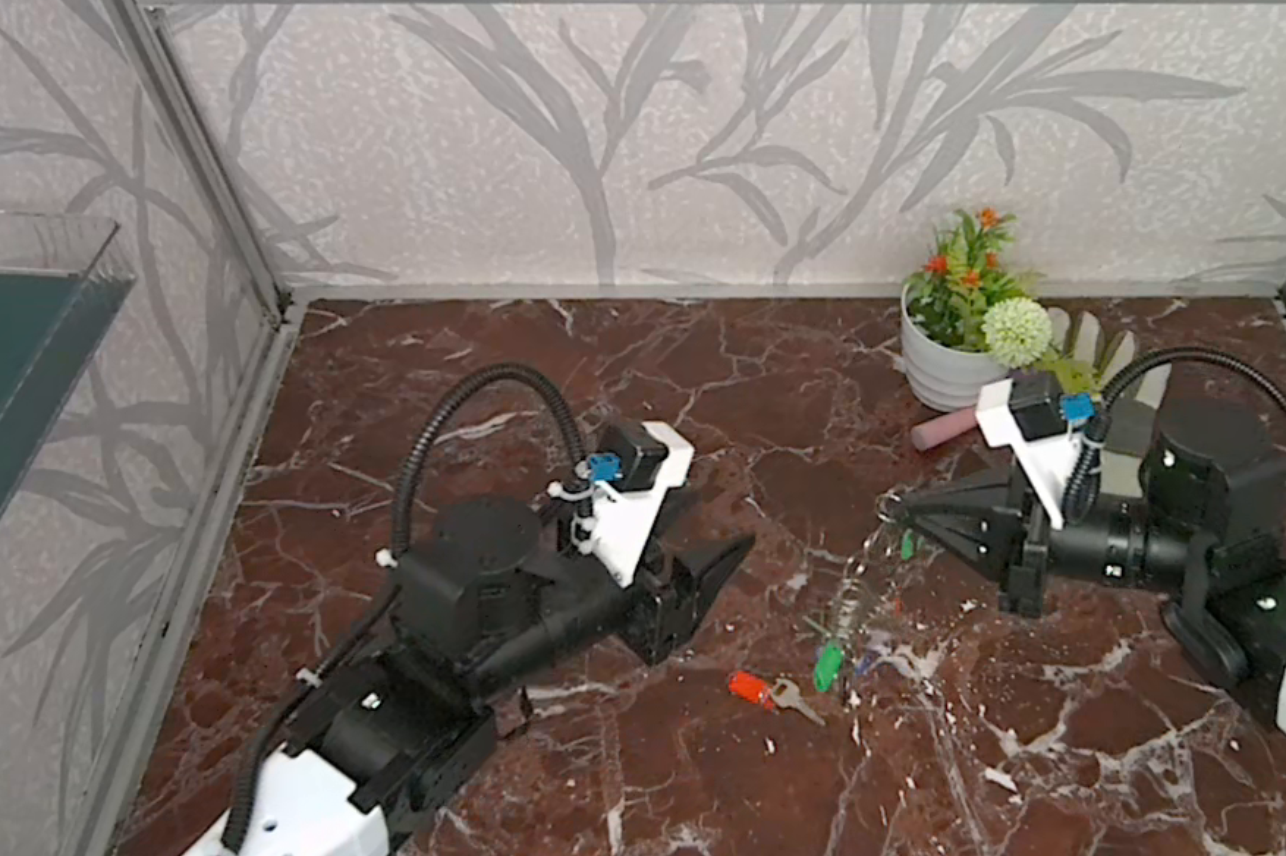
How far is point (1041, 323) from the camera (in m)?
0.993
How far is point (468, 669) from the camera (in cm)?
55.1
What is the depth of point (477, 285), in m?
1.281
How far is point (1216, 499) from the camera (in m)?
0.593
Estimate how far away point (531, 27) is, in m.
1.030
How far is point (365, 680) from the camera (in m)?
0.559
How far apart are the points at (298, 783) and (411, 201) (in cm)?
79.8
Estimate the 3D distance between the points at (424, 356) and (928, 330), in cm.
54.9
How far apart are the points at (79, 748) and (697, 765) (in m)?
0.531
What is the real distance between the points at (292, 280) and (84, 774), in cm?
57.0
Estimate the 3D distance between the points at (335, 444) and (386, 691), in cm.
60.7
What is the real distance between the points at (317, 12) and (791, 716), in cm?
77.5
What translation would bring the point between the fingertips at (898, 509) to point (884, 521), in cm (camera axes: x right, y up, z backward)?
-0.8, -0.9, -1.0
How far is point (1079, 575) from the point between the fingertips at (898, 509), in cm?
12.2
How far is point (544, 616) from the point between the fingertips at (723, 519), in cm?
15.3
